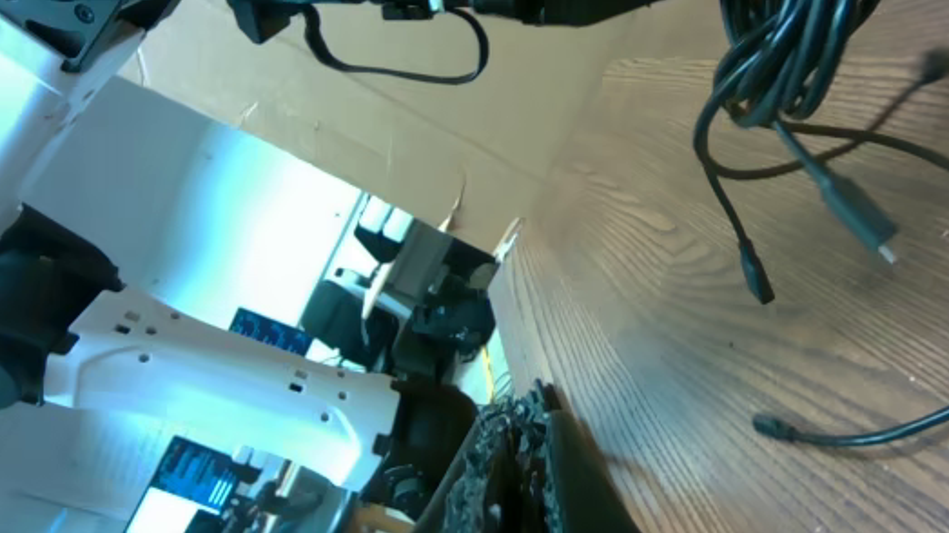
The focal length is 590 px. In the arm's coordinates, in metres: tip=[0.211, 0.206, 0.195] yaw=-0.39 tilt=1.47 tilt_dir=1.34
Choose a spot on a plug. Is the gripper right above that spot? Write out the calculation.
Plug: pixel (848, 200)
Where the gripper would land: below the image
Offset right in the image ≈ 0.007 m
Offset up in the image ≈ 0.234 m
Image right, in the arm's axes = (cos(yaw), sin(yaw)) = (cos(-0.39), sin(-0.39)) = (0.925, -0.380)
Image up, in the arm's axes = (-sin(yaw), cos(yaw)) = (0.380, 0.925)
Move = offset right · image right + offset up · image up = 0.007 · (0.925, -0.380) + 0.234 · (0.380, 0.925) = (0.095, 0.214) m
Goal = tip + move = (0.211, 0.206) + (0.095, 0.214) = (0.306, 0.420) m
Distance to move = √(0.095² + 0.214²) = 0.234 m
Lined up (within 0.02 m)? 0.234 ≥ 0.02, so no
